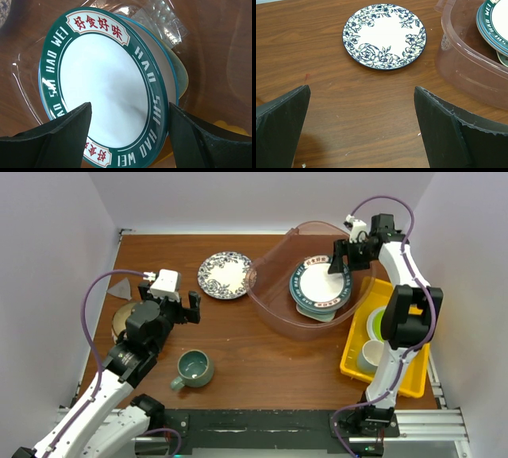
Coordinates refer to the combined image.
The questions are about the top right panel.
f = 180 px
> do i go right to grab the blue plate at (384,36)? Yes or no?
yes
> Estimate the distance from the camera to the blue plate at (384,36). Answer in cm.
47.9 centimeters
